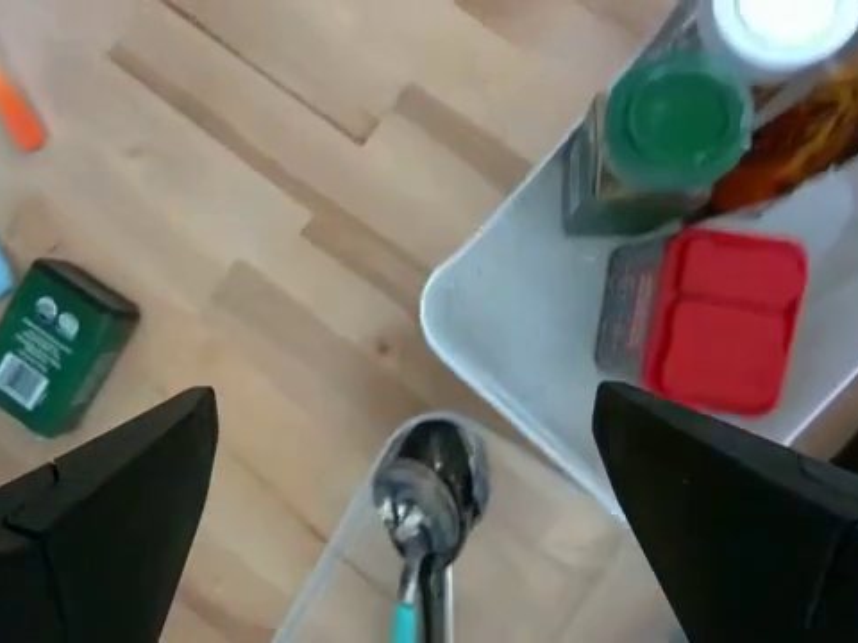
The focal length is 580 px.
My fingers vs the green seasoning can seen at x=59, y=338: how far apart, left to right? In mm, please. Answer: Should be 173 mm to the left.
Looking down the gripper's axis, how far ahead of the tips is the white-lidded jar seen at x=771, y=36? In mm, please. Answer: Looks like 102 mm.
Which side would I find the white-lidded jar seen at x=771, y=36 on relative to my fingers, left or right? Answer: Confirmed: right.
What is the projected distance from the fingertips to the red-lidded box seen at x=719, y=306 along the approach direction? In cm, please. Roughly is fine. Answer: 10 cm ahead.
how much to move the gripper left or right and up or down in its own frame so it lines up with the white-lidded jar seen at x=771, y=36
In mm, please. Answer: It's 115 mm to the right and 75 mm up.
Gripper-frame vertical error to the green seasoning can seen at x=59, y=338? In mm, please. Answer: Go 62 mm down.
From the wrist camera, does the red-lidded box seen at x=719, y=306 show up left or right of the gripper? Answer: Confirmed: right.
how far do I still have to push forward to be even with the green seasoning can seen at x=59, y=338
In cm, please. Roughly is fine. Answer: Approx. 19 cm.
